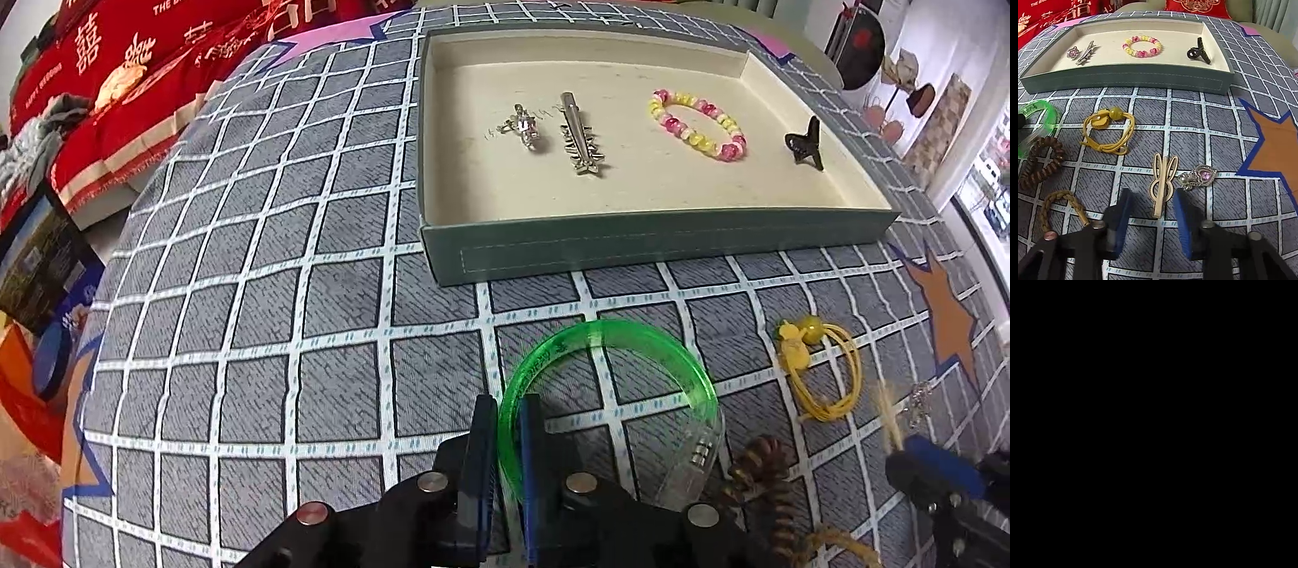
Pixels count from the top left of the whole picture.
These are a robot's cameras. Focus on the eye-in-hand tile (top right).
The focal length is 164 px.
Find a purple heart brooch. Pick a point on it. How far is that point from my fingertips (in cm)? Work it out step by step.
Where the fingertips would meet: pixel (1153, 198), depth: about 12.9 cm
Purple heart brooch: pixel (1198, 177), depth: about 13.2 cm
Forward = object depth - fingertip depth = 13.2 - 12.9 = 0.3 cm
Right of the fingertips: about 3.8 cm
Down from the fingertips: about -1.6 cm
Distance = sqrt(forward^2 + right^2 + down^2) = sqrt(0.3^2 + 3.8^2 + (-1.6)^2) = 4.1 cm
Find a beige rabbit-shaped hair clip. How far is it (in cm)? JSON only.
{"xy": [1162, 181], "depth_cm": 13.2}
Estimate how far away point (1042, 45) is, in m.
0.290
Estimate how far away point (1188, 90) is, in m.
0.183
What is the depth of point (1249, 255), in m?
0.051
